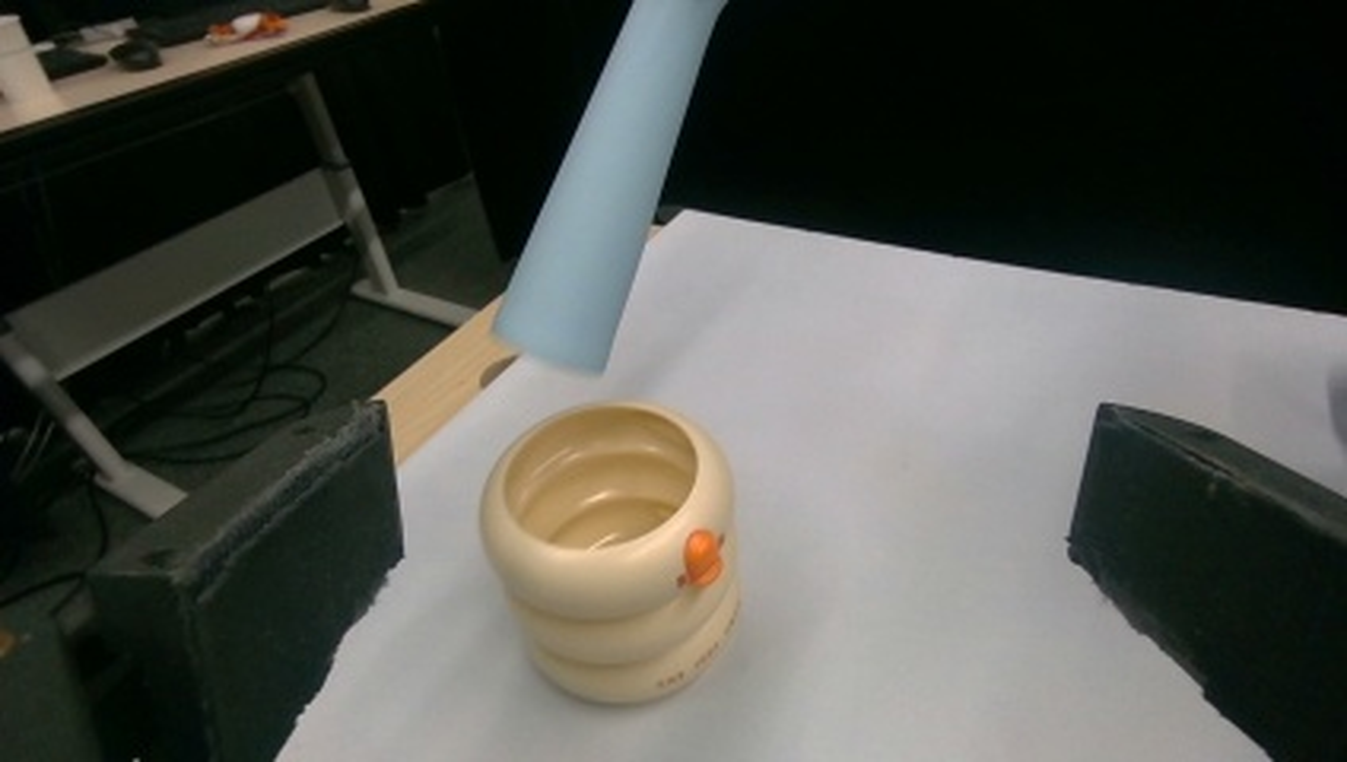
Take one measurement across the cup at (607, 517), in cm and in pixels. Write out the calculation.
Real size ≈ 12.6 cm
Endpoints: (600, 404), (619, 702)
Apparent size = √((619 - 600)² + (702 - 404)²) = 299 px
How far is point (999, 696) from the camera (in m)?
0.292
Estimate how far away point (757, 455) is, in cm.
41.3
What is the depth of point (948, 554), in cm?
34.8
